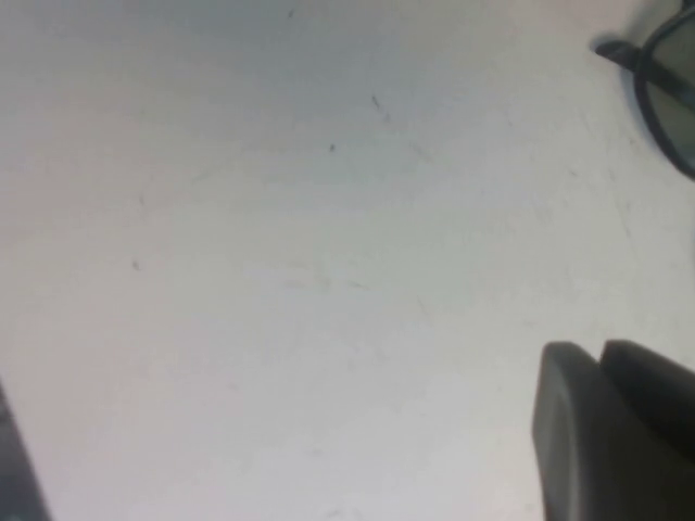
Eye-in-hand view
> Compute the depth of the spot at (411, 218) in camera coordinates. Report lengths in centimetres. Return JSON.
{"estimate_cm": 26.2}
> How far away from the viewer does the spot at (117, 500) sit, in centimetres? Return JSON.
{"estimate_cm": 27.3}
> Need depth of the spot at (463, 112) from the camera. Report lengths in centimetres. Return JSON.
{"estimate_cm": 25.8}
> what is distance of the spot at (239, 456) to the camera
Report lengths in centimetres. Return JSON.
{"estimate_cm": 27.0}
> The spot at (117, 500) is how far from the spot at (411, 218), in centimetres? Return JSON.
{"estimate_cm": 16.7}
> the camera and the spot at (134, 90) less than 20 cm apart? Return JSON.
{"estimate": false}
